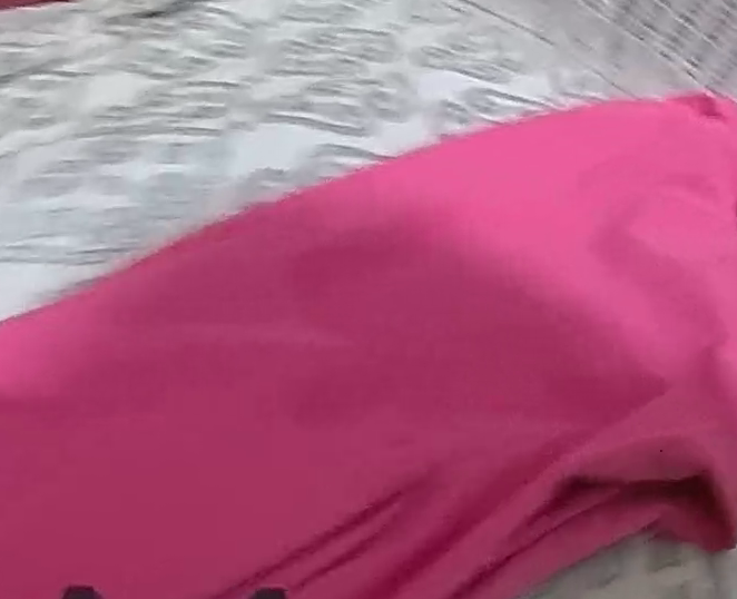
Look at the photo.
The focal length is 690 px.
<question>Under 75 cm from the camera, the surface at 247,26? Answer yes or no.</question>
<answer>Yes</answer>
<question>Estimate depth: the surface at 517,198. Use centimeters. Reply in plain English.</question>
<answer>Maybe 30.2 cm.</answer>
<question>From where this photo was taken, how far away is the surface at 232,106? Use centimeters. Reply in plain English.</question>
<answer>Its depth is about 35.0 cm.</answer>
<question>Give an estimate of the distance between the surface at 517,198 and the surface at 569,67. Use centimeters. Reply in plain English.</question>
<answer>approx 21.1 cm</answer>
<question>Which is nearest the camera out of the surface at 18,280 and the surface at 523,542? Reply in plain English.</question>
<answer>The surface at 523,542.</answer>
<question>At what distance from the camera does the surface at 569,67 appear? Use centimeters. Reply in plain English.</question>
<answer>The camera is 45.6 cm from the surface at 569,67.</answer>
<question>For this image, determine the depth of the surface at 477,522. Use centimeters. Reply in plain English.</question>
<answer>That's 17.4 cm.</answer>
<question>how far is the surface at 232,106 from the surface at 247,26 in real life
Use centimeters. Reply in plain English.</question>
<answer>11.8 cm</answer>
